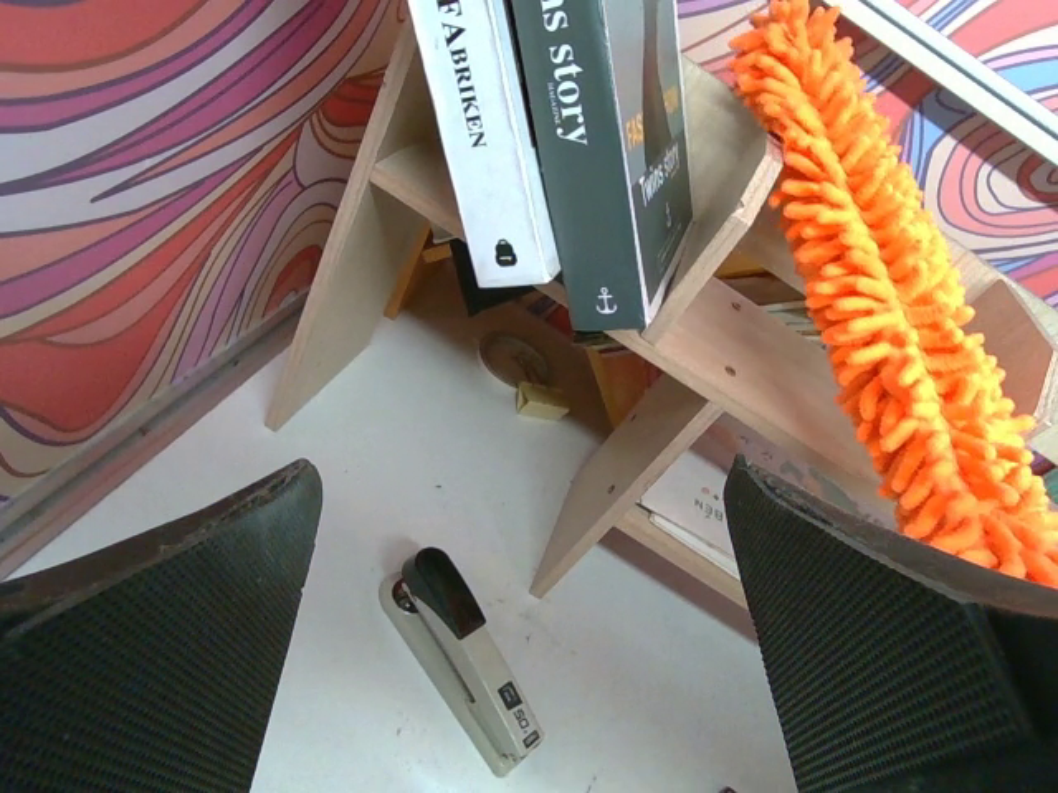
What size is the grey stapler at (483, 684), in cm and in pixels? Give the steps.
True size ≈ 14.3 cm
Edge pixels: (403, 564), (529, 752)
Size in pixels = √((529 - 403)² + (752 - 564)²) = 226 px
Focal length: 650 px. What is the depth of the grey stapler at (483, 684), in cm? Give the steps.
Distance = focal length × true size / size in pixels = 650 × 14.3 / 226 = 41.1 cm
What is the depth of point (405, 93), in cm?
34.8
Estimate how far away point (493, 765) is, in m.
0.418
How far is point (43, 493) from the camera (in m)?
0.456
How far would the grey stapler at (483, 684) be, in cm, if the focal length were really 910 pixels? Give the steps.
Distance = focal length × true size / size in pixels = 910 × 14.3 / 226 = 57.6 cm
